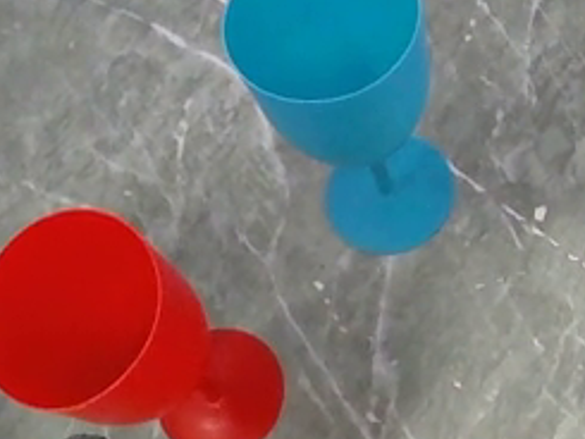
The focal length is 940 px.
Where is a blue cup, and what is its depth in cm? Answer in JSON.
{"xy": [323, 32], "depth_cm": 44.0}
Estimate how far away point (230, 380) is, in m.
0.511
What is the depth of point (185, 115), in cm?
57.9
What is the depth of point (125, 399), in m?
0.365
